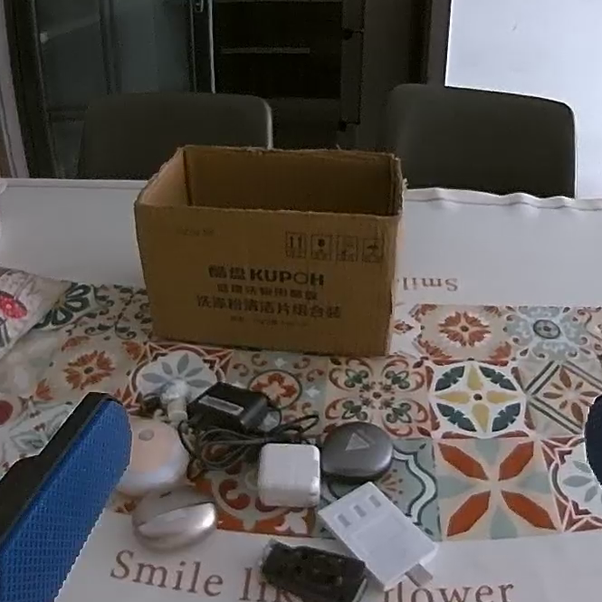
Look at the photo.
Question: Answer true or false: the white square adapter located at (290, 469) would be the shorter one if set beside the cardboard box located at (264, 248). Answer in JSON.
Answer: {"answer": "true"}

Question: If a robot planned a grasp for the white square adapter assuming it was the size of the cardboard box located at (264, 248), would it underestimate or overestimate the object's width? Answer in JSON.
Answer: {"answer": "overestimate"}

